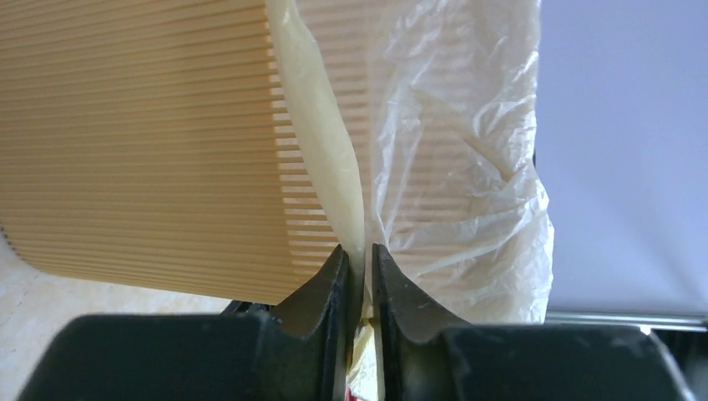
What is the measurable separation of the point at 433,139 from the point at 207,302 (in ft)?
1.250

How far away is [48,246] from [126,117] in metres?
0.115

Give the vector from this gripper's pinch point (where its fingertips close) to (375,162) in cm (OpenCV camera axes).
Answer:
(0.7, -3.7, 1.9)

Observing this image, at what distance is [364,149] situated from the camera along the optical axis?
0.550 ft

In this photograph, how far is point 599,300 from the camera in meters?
0.849

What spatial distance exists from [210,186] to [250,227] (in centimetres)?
3.2

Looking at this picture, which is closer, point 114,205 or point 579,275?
point 114,205

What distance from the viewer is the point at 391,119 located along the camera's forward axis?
166mm

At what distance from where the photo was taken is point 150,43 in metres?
0.201

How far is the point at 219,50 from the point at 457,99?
0.127 meters

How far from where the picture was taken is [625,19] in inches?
27.25

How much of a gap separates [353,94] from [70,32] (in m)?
0.185

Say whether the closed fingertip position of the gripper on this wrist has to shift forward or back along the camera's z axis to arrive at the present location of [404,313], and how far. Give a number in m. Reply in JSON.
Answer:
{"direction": "back", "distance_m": 0.073}

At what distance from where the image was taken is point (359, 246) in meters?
0.133

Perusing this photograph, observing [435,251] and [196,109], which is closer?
[435,251]

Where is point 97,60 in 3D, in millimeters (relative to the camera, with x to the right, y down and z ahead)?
(-154, -82, 209)

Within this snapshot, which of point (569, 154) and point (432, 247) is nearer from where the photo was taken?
point (432, 247)

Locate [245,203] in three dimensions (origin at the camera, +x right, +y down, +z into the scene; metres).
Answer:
(-0.063, 0.002, 0.199)

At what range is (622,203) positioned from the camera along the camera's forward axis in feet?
2.559

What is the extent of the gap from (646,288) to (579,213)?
9.25 inches

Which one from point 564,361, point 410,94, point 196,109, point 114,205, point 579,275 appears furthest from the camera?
point 579,275

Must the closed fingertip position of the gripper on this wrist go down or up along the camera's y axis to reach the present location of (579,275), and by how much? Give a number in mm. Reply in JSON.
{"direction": "down", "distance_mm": 157}

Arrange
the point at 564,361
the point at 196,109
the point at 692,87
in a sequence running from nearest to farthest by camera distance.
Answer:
the point at 564,361 < the point at 196,109 < the point at 692,87

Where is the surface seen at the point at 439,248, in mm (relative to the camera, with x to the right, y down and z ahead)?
(37, 23, 170)

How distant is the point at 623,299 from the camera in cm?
83.2

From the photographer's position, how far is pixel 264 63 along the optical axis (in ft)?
0.607

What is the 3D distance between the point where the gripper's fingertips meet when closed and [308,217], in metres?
0.052
